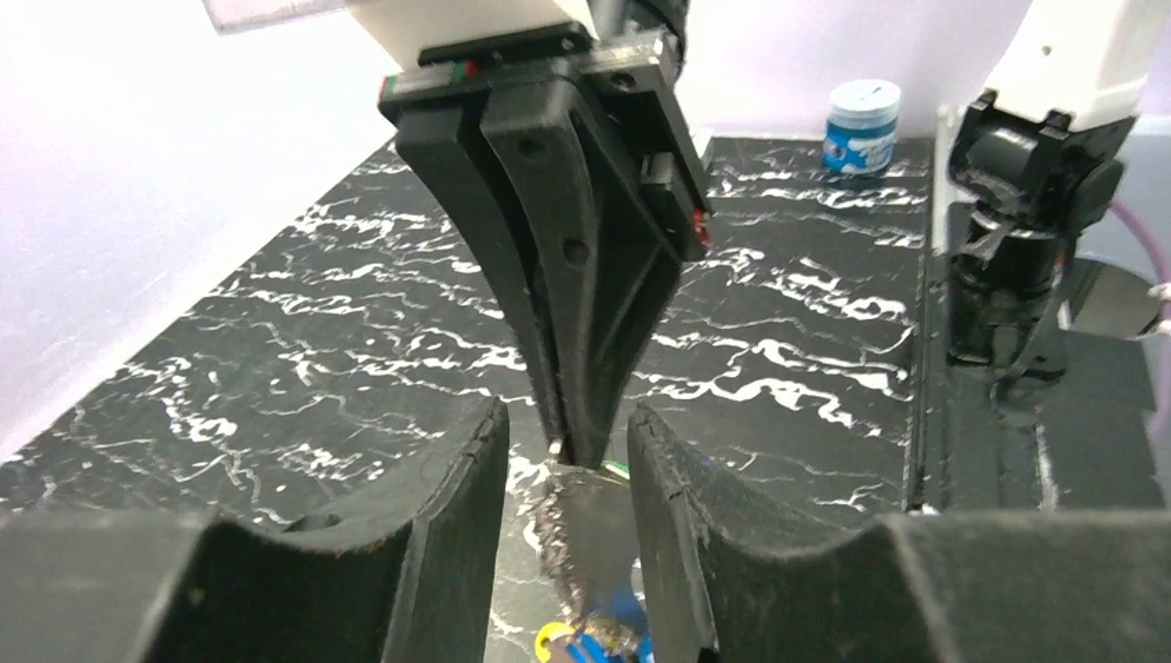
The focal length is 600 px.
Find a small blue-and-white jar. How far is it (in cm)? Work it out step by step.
Position in the image: (863, 100)
Opposite edges: (855, 173), (868, 79)
Size in the image = sqrt((868 - 855)^2 + (173 - 79)^2) = 95 px
Real size ≈ 9.5 cm
Distance from the camera = focal length * real size / size in the image = 600 * 9.5 / 95 = 60.0 cm
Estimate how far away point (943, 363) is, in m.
0.423
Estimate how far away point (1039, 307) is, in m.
0.429
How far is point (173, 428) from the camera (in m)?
0.516
